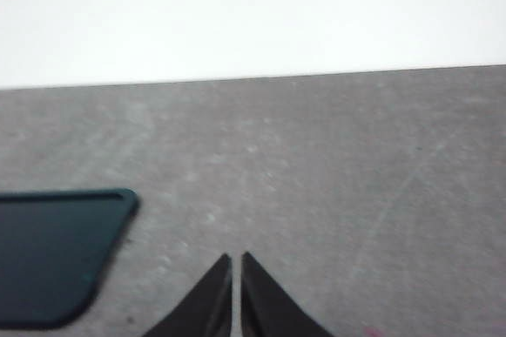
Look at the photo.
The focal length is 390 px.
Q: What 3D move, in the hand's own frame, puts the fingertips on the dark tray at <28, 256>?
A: 0.172 m left, 0.113 m down, 0.178 m forward
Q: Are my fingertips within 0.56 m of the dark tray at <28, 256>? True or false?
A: True
